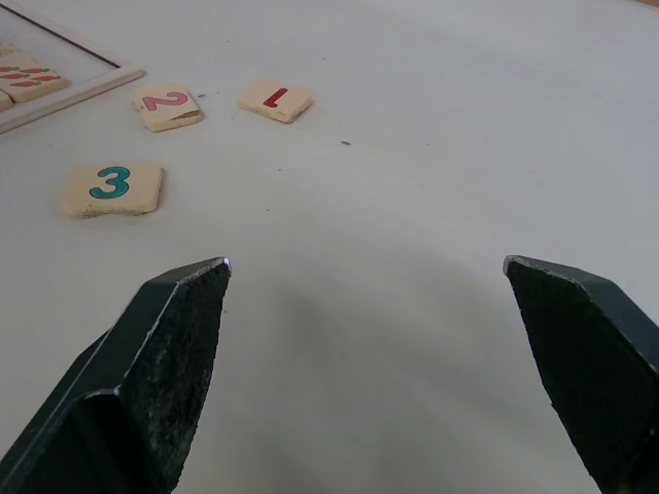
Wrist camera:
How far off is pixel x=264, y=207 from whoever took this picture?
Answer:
6.6 inches.
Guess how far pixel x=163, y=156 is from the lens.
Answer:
7.3 inches.
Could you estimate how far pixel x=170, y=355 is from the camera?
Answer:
2.6 inches.
